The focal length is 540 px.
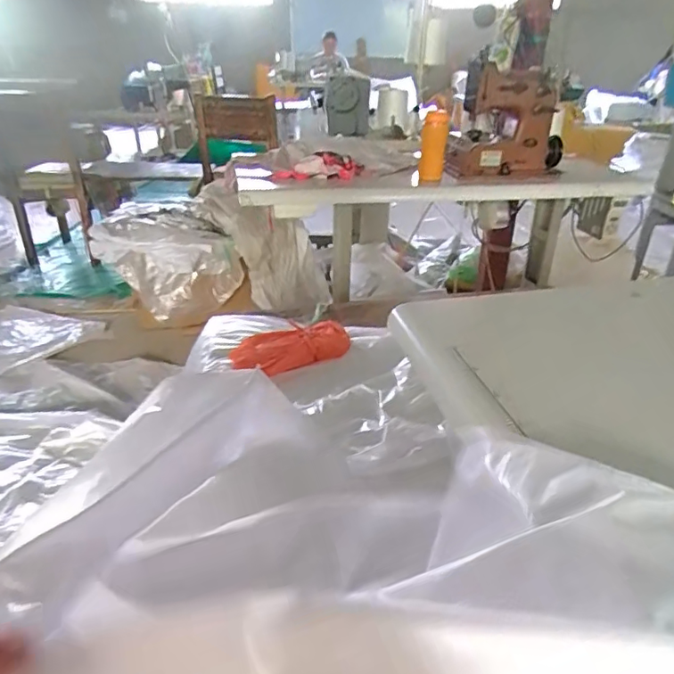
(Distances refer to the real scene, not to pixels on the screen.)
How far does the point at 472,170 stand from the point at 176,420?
3.420ft

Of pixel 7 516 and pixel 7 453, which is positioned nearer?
pixel 7 516

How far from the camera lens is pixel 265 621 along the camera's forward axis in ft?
0.97

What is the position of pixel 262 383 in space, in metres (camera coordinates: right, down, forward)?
(-0.124, 0.078, 0.898)

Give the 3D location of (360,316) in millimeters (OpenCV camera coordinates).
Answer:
(59, -50, 1345)

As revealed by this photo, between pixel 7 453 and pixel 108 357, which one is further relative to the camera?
pixel 108 357

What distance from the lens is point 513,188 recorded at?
1.52 m

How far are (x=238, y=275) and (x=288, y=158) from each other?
551 mm

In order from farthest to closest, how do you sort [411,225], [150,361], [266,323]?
[411,225] → [150,361] → [266,323]

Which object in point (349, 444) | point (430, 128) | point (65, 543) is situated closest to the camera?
point (65, 543)

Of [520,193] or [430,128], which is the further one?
[520,193]

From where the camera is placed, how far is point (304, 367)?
3.509 feet

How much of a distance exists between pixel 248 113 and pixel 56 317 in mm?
1253

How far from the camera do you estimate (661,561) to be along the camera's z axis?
341 millimetres

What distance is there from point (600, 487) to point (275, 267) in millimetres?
1732

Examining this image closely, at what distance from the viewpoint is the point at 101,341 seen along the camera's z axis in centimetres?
202.5

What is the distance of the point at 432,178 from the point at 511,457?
1118 millimetres

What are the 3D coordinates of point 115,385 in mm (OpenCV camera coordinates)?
(-745, 163, 1807)

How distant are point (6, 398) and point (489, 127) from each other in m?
1.67

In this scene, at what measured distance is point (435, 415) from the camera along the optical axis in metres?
0.91

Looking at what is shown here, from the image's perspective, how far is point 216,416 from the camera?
817mm

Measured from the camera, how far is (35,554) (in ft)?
2.12

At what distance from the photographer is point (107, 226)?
6.308 ft
